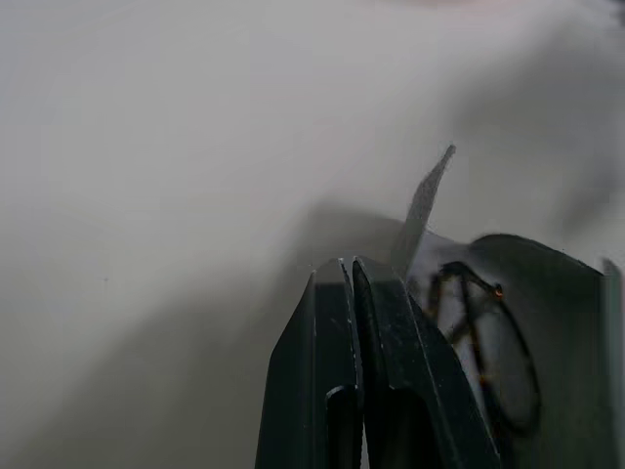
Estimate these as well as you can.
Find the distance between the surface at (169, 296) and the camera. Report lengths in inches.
Around 5.3 in.
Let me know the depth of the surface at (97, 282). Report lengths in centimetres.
Its depth is about 13.2 cm.
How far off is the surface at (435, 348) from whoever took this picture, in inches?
Around 2.5 in.
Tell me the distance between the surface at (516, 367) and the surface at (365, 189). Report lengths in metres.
That's roughly 0.093 m.
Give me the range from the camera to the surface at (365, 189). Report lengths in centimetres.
17.4 cm or so.
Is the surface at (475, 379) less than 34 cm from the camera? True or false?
True.
